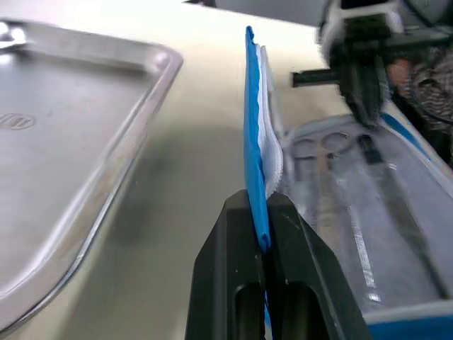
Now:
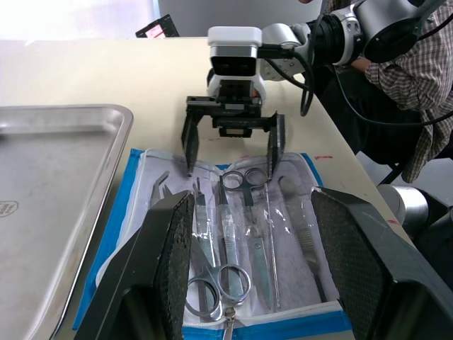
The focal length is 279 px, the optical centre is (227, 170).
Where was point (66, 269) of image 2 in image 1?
[88, 200]
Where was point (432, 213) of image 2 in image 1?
out of view
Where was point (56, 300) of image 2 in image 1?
[71, 235]
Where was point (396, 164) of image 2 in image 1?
hidden
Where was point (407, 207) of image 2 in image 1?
out of view
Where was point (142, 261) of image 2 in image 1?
on the gripper
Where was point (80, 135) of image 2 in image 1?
[116, 70]
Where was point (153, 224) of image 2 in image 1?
on the gripper
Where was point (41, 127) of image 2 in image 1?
[73, 54]
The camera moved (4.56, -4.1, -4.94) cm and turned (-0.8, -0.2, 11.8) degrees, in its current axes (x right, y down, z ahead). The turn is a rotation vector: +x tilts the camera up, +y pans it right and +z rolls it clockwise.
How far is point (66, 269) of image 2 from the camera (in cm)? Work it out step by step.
In image 1: (88, 200)
Lens distortion: small
Corrected for the turn = (88, 200) rotated by (0.8, 0.2, -11.8) degrees = (98, 224)
Shift in y = 224 - 269 = -45 px
Pixels from centre = 224 - 170 = 54 px
Depth = (focal length * move down - pixels from centre * move ahead) / shift = (279 * (-4.1) - 54 * (-4.94)) / (-45) = (-1143.9 - (-266.76)) / (-45) = -877.14 / (-45) = 19.5 cm
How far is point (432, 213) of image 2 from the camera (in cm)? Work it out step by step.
In image 1: out of view, so can't triangulate
Depth by eye: about 39.0 cm
